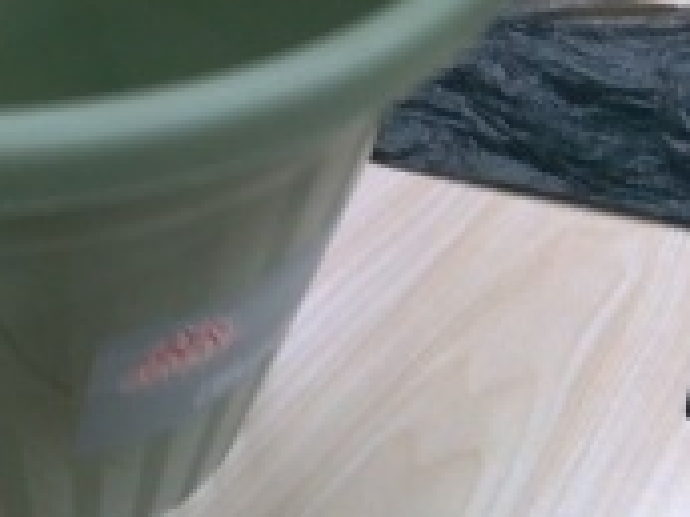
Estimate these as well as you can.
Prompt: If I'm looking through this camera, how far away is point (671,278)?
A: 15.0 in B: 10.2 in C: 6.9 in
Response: A

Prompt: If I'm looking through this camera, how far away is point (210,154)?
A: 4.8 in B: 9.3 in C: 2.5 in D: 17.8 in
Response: A

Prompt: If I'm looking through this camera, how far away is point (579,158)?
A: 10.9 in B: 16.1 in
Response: B

